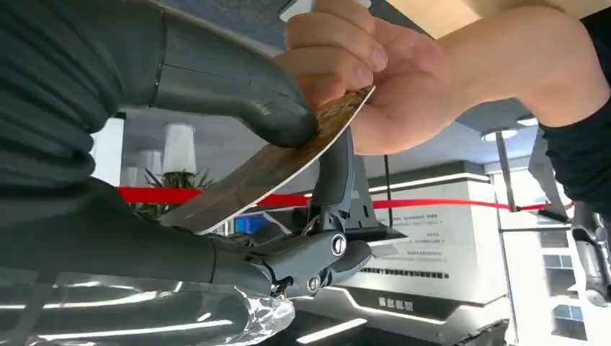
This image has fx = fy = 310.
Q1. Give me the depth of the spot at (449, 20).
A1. The distance between the lens and the spot at (449, 20) is 0.39 m.

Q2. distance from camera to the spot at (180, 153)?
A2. From where the picture was taken, the spot at (180, 153) is about 2.69 m away.

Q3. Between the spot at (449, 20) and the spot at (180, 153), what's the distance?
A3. The Euclidean distance from the spot at (449, 20) to the spot at (180, 153) measures 2.63 m.

